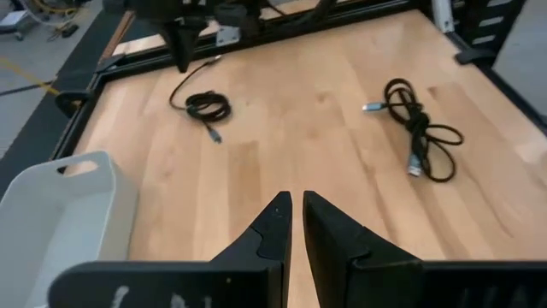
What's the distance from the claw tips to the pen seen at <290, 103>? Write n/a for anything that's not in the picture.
n/a

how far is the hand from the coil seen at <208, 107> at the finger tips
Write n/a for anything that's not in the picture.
43.4 centimetres

